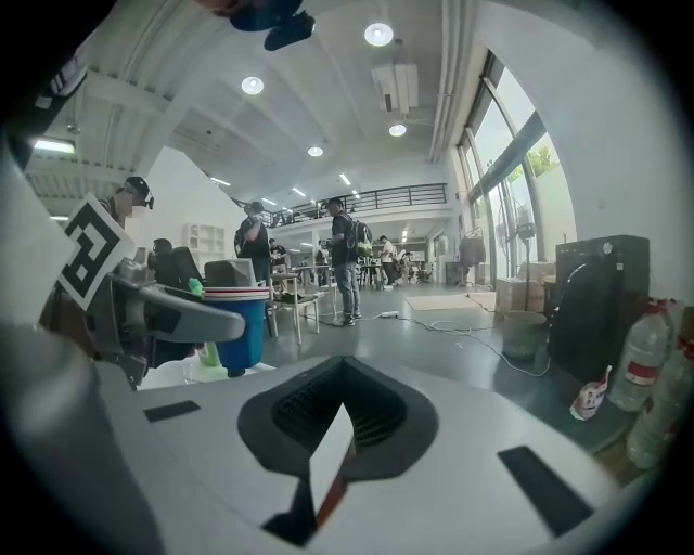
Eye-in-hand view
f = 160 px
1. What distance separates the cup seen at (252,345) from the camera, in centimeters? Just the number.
14.5
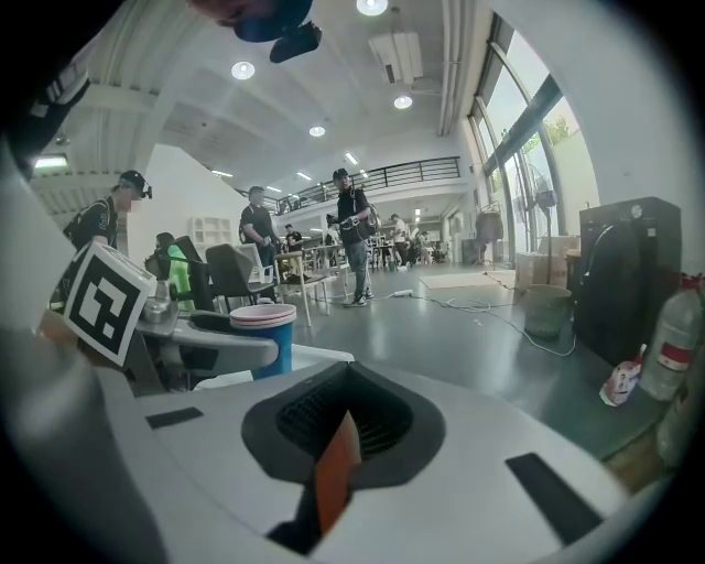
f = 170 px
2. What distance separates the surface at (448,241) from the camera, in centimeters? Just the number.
551.7
